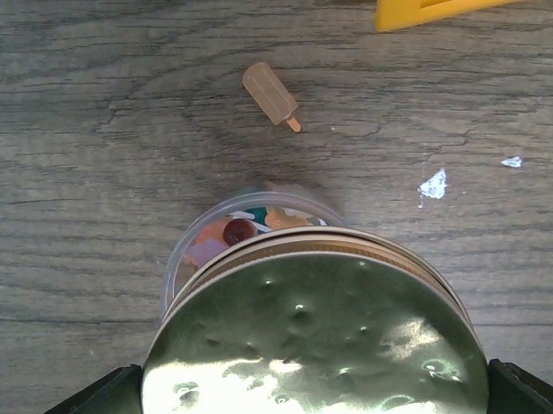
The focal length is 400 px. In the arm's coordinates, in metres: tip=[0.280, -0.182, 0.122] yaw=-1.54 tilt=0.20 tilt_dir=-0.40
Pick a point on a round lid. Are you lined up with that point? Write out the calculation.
Round lid: pixel (324, 364)
Where the gripper would land: (316, 388)
Error right in the picture ≈ 0.001 m
Error up in the picture ≈ 0.011 m
Picture right, in the arm's axes = (cos(yaw), sin(yaw)) = (cos(-1.54), sin(-1.54)) = (0.031, -1.000)
Picture up, in the arm's axes = (-sin(yaw), cos(yaw)) = (1.000, 0.031)
Move = error right × picture right + error up × picture up = 0.001 × (0.031, -1.000) + 0.011 × (1.000, 0.031) = (0.011, -0.001) m
Target = tip + move = (0.280, -0.182) + (0.011, -0.001) = (0.291, -0.183) m
Distance to move = √(0.011² + (-0.001)²) = 0.011 m
Lined up (within 0.02 m)? 0.011 < 0.02, so yes
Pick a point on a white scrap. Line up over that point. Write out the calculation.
White scrap: pixel (516, 161)
Where the gripper would land: (316, 388)
Error right in the picture ≈ 0.114 m
Error up in the picture ≈ 0.048 m
Picture right, in the arm's axes = (cos(yaw), sin(yaw)) = (cos(-1.54), sin(-1.54)) = (0.031, -1.000)
Picture up, in the arm's axes = (-sin(yaw), cos(yaw)) = (1.000, 0.031)
Move = error right × picture right + error up × picture up = 0.114 × (0.031, -1.000) + 0.048 × (1.000, 0.031) = (0.052, -0.113) m
Target = tip + move = (0.280, -0.182) + (0.052, -0.113) = (0.332, -0.295) m
Distance to move = √(0.052² + (-0.113)²) = 0.124 m
Lined up before the move (within 0.02 m)? 0.124 ≥ 0.02, so no
